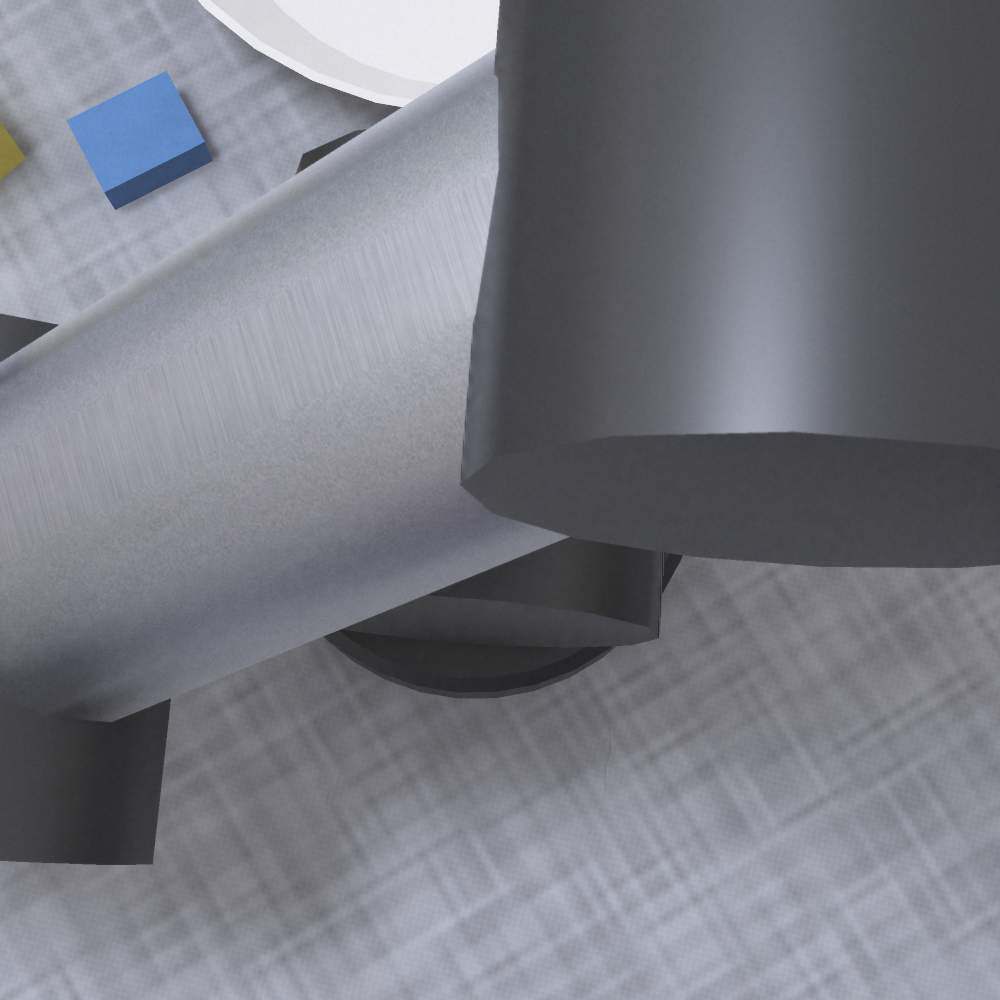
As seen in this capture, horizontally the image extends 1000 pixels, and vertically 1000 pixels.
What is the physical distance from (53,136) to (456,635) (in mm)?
236

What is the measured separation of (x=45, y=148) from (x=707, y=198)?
41.3 centimetres

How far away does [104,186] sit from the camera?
0.567 metres

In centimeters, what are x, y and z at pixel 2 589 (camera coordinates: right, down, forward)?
(-9.7, 1.7, 34.1)

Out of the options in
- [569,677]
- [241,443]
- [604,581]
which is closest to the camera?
[241,443]

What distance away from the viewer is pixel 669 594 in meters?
0.561

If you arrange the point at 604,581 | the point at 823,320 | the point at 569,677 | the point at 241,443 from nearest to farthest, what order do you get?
the point at 823,320 < the point at 241,443 < the point at 604,581 < the point at 569,677

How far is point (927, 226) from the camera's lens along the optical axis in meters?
0.217

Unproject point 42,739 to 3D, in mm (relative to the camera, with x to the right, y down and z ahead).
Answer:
(-95, 50, 366)

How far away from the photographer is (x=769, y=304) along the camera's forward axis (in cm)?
21.6

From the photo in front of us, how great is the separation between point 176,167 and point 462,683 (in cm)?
19.7

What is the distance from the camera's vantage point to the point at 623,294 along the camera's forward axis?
22.5 cm

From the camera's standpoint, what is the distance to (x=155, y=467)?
31.0 cm

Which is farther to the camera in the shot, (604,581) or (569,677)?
(569,677)

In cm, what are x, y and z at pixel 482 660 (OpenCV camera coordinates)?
(-0.5, 4.8, 52.2)

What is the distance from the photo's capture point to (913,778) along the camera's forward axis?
551mm

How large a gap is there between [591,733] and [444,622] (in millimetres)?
119

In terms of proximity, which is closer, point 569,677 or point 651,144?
point 651,144

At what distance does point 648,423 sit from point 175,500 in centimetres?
11.8

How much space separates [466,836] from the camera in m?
0.547

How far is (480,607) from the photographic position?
1.352 feet

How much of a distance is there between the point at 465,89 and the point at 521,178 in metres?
0.039
